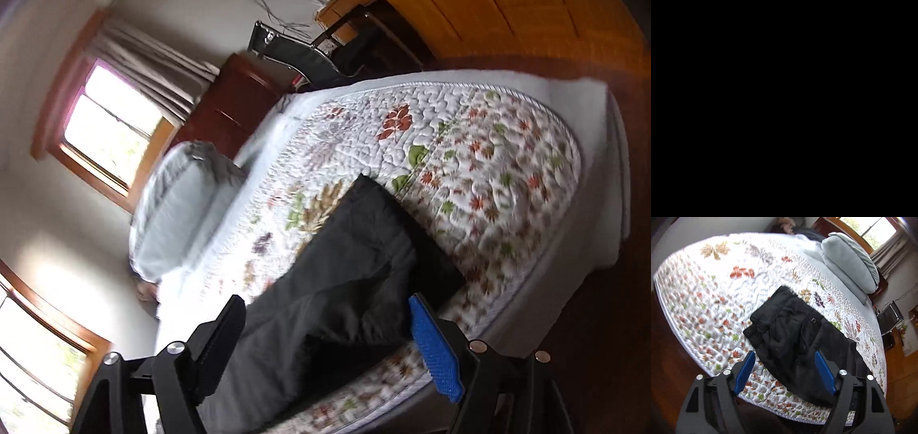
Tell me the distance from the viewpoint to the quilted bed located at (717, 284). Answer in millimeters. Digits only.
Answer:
194
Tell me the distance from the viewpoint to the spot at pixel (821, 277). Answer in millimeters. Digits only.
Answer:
578
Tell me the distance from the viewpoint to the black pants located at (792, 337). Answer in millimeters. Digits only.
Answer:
187
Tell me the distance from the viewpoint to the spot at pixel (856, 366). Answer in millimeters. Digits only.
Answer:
284
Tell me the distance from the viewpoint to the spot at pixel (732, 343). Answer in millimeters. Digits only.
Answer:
171
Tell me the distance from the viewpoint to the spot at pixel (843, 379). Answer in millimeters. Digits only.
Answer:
61
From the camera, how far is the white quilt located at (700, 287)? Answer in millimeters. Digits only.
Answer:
167
